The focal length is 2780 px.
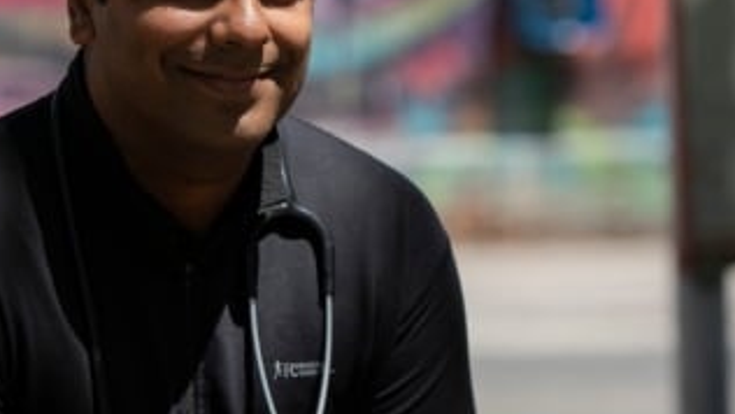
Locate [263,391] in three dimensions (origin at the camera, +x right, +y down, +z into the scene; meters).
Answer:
(-0.11, 0.19, 2.90)

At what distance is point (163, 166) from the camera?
294 cm

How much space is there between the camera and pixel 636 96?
68.3 ft

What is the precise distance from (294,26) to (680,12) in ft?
8.51

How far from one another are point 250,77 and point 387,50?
17621mm

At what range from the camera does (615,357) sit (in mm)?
14703

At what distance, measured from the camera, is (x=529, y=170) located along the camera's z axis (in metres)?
20.4

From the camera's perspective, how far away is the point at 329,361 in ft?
9.59

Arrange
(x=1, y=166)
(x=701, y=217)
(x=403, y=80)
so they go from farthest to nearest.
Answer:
(x=403, y=80) > (x=701, y=217) > (x=1, y=166)

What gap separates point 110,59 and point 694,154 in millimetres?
2611

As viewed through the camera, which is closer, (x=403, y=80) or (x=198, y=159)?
(x=198, y=159)

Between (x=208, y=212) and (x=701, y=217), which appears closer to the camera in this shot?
(x=208, y=212)

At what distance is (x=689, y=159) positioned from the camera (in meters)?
5.38

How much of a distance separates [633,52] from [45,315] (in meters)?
18.3

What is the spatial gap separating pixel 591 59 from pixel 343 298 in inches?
707

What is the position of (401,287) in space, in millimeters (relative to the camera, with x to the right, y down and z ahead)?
(36, 87, 3029)

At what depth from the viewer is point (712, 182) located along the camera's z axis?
5.40m

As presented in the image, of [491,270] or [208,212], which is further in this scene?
[491,270]

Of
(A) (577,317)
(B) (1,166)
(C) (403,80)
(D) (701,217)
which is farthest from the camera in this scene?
(C) (403,80)

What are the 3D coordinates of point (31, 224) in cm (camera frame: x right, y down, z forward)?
(-35, 2, 288)

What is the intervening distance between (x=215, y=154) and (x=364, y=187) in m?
0.21

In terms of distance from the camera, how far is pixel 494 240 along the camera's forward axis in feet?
66.8

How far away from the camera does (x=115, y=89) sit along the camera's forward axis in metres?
2.93
